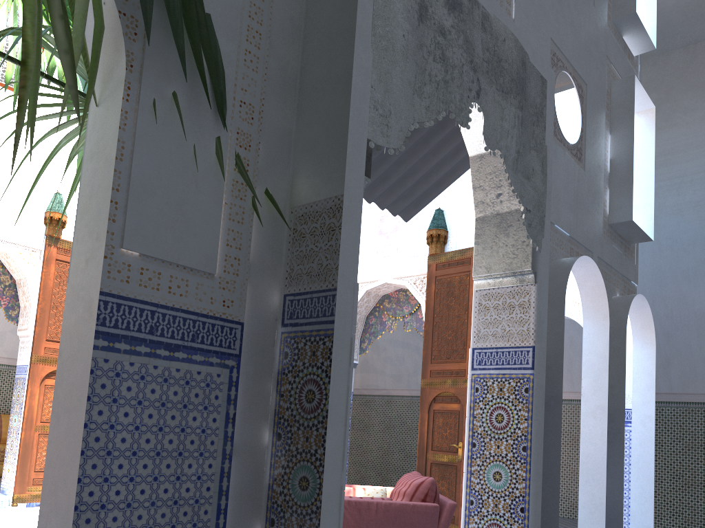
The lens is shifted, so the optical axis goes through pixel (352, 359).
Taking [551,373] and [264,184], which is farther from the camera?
[551,373]

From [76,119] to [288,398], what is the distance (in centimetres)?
115

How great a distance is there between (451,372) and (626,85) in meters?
2.44

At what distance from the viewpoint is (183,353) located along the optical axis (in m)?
1.47

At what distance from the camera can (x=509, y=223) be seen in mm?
2462

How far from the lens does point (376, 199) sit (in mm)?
3230

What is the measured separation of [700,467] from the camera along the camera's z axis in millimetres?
5935

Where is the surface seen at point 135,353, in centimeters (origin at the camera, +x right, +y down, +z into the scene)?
(-50, -1, 138)

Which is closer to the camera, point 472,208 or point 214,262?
point 214,262

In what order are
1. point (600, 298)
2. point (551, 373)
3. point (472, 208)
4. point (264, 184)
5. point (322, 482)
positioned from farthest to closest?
point (472, 208)
point (600, 298)
point (551, 373)
point (264, 184)
point (322, 482)

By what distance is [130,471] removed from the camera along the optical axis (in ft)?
4.47

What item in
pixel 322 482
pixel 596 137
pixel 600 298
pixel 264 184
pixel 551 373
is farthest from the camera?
pixel 596 137

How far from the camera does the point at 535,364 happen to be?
7.71ft

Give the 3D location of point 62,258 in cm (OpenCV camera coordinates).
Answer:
(-276, -96, 576)

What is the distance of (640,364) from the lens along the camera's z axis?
13.7 feet

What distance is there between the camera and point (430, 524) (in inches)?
132

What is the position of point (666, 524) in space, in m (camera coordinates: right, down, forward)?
(3.15, 1.66, 6.06)

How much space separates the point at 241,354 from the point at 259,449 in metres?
0.27

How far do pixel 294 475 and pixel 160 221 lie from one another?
727 mm

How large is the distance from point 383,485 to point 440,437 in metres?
3.45

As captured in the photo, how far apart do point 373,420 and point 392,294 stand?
2.97 metres

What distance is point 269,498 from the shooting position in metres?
1.66

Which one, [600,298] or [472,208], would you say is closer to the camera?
[600,298]
